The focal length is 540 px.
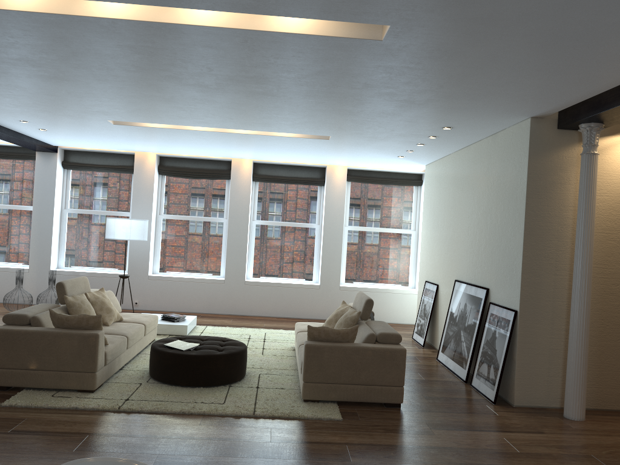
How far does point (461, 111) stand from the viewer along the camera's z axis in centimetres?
551

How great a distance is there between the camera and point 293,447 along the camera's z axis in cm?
413

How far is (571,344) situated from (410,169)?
5.55m

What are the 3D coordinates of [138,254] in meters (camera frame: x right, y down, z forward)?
(-3.26, 0.42, 10.24)

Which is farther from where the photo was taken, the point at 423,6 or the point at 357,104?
the point at 357,104

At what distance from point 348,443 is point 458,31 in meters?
3.15

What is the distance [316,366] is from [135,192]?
642 cm

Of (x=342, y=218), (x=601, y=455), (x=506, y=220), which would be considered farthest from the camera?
(x=342, y=218)

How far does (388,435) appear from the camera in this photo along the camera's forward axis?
14.8 ft

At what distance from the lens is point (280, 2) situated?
3.16 meters

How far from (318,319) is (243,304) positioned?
1481mm

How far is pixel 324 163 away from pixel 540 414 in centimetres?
609

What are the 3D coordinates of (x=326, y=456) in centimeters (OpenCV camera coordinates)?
(12, 167, 401)

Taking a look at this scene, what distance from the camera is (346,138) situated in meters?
7.39

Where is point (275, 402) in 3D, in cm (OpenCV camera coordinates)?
(-33, 163, 515)

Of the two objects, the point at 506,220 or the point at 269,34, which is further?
the point at 506,220

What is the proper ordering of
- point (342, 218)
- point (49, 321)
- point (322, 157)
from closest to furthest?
1. point (49, 321)
2. point (322, 157)
3. point (342, 218)

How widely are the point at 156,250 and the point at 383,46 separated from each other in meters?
7.86

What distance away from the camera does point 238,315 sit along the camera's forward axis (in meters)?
10.3

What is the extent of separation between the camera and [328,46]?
12.6 ft

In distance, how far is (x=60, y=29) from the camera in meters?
3.84

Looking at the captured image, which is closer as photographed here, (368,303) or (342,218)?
(368,303)

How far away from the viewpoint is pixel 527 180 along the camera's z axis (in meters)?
5.55
